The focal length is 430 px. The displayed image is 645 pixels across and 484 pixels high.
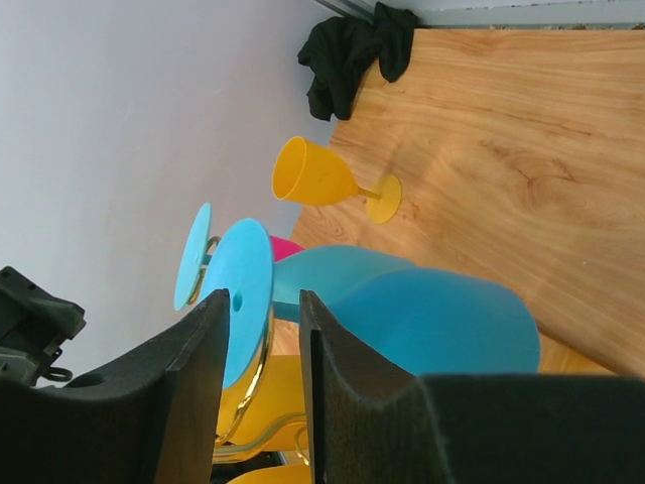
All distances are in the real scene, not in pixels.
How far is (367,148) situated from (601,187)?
0.366 meters

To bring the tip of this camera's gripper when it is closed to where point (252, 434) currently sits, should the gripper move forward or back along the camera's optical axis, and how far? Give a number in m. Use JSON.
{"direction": "forward", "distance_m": 0.184}

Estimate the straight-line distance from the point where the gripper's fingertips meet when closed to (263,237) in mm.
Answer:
37

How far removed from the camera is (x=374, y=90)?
28.62 inches

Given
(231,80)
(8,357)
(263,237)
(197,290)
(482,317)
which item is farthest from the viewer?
(231,80)

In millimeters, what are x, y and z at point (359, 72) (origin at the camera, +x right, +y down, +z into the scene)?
(61, -291, 748)

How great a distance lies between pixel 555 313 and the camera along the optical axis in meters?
0.418

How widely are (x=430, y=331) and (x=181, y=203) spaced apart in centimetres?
67.3

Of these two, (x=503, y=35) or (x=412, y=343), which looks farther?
(x=503, y=35)

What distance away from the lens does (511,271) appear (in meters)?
0.462

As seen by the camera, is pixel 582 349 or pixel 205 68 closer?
pixel 582 349

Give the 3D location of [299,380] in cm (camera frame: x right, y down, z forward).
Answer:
(-2.0, 11.7, 36.7)

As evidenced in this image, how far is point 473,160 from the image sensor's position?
530 millimetres

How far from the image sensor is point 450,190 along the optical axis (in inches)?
21.69

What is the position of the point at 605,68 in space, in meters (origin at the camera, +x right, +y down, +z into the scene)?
(0.261, -0.162, 0.425)

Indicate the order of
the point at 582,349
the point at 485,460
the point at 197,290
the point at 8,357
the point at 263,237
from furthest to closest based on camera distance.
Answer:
the point at 582,349
the point at 8,357
the point at 197,290
the point at 263,237
the point at 485,460

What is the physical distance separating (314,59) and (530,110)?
0.383 metres

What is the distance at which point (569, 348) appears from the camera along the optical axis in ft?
1.270

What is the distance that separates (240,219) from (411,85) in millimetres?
411

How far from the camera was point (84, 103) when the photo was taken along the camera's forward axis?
65.9cm

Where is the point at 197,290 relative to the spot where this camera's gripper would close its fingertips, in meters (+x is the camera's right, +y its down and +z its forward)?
(-0.058, 0.012, 0.114)

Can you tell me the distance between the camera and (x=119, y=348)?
34.26 inches

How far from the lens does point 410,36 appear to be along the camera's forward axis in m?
0.673

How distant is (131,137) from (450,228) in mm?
537

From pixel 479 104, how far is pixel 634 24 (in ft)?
0.513

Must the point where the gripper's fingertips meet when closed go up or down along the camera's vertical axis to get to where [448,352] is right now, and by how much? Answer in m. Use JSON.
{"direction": "down", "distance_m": 0.036}

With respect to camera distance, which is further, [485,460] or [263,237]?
[263,237]
